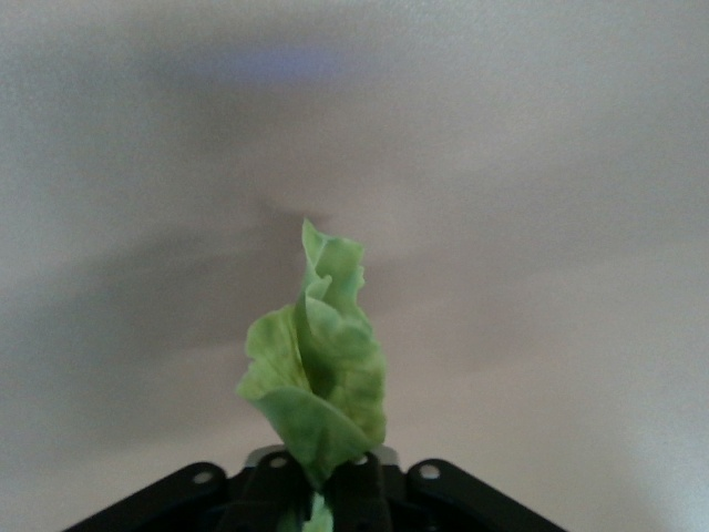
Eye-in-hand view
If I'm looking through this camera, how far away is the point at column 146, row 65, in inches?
6.4
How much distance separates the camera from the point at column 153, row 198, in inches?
7.5
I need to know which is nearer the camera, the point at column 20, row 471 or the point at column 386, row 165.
point at column 386, row 165
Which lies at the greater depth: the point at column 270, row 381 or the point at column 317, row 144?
point at column 317, row 144
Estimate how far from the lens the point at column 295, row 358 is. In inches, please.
5.2
